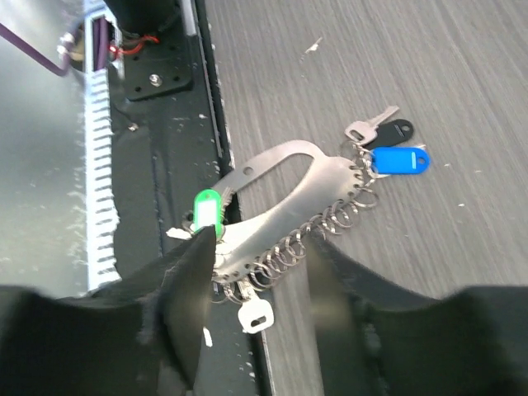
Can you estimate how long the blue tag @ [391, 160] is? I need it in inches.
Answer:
1.8 in
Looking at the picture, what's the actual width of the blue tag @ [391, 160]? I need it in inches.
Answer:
0.9 in
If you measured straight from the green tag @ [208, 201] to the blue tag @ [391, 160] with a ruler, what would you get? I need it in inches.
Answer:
6.1 in
